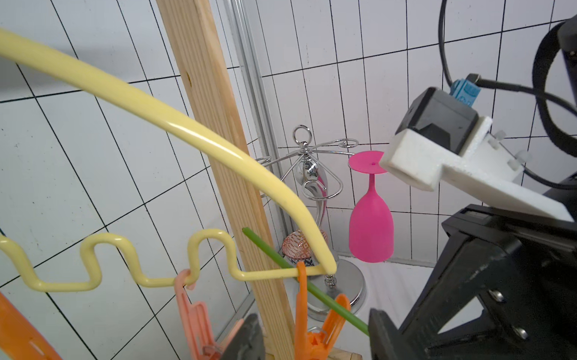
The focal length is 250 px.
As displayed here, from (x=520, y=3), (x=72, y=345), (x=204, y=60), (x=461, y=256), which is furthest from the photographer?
(x=520, y=3)

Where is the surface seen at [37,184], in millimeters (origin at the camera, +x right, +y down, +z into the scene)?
(-272, 5, 302)

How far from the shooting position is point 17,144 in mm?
287

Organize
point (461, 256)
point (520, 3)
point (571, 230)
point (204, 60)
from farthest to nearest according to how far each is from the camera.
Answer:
point (520, 3) → point (204, 60) → point (461, 256) → point (571, 230)

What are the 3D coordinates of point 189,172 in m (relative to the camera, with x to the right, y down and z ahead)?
(-0.174, -0.012, 0.468)

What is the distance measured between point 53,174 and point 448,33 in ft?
1.95

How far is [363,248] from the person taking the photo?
1.375ft

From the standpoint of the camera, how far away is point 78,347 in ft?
1.10

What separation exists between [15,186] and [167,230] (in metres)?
0.18

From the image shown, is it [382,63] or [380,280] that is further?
[380,280]

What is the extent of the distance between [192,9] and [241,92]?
365 millimetres

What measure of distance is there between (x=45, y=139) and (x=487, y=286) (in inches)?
16.62

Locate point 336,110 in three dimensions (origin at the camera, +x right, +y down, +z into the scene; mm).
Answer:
(110, -144, 550)

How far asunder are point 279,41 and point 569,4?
477 mm

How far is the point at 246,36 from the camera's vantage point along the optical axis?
55.4cm

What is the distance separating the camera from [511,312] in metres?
0.11

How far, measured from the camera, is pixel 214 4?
0.51 m

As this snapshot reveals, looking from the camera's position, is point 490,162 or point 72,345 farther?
point 72,345

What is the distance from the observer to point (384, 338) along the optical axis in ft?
0.24

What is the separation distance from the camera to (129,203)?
0.38 m

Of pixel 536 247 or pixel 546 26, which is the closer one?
pixel 536 247

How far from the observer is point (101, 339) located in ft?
1.16

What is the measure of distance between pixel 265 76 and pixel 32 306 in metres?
0.51
